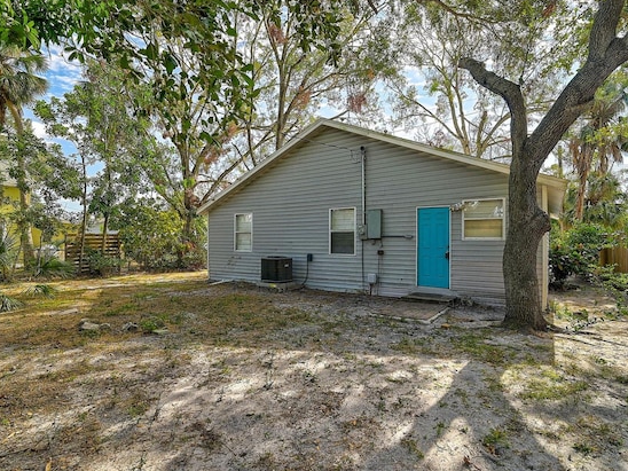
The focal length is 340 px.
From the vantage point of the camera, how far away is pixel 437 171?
25.0 ft

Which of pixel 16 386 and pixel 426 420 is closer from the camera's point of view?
pixel 426 420

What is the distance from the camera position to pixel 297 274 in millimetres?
9846

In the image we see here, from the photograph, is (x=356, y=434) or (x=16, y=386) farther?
(x=16, y=386)

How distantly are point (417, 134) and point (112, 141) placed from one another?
15145mm

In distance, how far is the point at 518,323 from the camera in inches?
204

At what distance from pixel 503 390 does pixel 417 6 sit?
31.6 ft

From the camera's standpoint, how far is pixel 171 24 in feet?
7.07

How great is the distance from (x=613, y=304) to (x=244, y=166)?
1642 centimetres

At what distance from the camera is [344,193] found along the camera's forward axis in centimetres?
900

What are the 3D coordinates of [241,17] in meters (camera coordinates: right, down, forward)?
(-3.05, -9.17, 14.29)

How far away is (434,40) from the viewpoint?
44.5ft

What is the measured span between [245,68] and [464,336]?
15.5 ft

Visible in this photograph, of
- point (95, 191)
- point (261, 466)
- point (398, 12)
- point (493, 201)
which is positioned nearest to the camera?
point (261, 466)

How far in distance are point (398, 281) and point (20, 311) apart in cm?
806

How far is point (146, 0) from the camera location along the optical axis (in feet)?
7.46

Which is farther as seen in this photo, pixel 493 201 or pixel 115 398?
pixel 493 201

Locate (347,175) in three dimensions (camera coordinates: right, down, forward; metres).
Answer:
(0.91, -1.59, 8.94)

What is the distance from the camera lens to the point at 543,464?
7.10 feet

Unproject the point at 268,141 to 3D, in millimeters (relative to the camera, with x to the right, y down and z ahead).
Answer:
(-2482, -5186, 18645)

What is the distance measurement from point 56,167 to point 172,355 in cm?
1047

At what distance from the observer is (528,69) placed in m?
8.59

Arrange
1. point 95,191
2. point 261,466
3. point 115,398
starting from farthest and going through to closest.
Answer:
point 95,191, point 115,398, point 261,466
